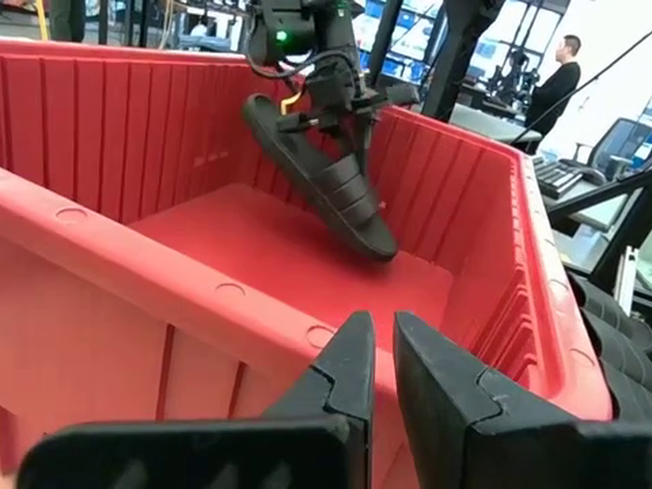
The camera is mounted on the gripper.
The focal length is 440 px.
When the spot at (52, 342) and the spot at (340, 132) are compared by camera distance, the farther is the spot at (340, 132).
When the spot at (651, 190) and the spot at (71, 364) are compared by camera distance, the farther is the spot at (651, 190).
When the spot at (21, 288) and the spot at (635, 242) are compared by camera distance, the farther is the spot at (635, 242).
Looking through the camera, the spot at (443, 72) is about 0.70 meters away.
